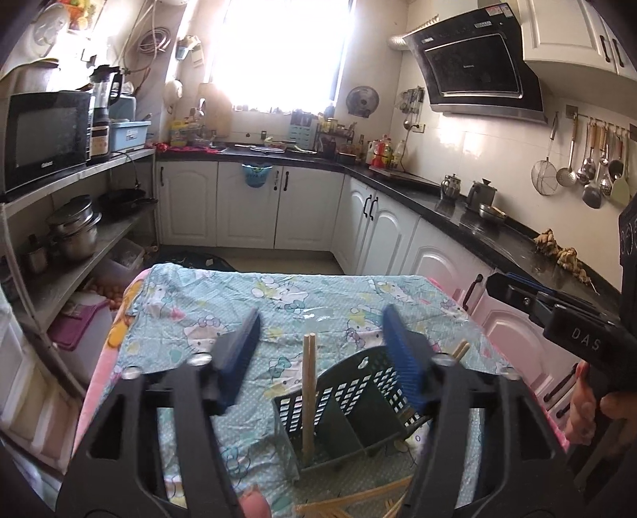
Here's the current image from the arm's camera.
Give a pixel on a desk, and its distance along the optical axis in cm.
column 223, row 303, 44.7 centimeters
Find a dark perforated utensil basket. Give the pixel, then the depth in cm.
column 350, row 401, 24.6 centimeters
